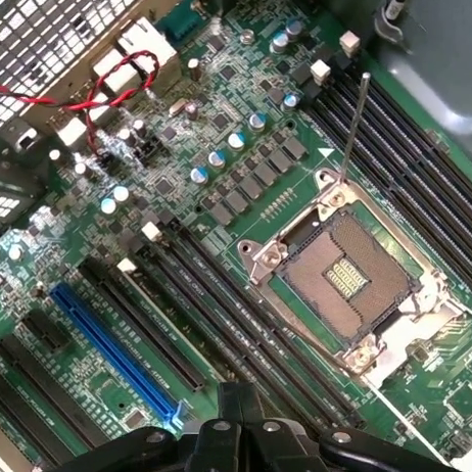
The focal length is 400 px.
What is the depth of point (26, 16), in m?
0.140
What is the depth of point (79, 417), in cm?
21.4
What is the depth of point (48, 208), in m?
0.219
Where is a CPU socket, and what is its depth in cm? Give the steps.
Position in the image: (350, 277)
Edge pixels: (291, 331), (403, 230)
Apparent size = √((403 - 291)² + (331 - 230)²) = 151 px
Physical size ≈ 8.0 cm
Depth = focal length · physical size / apparent size = 400 · 8.0 / 151 = 21.2 cm
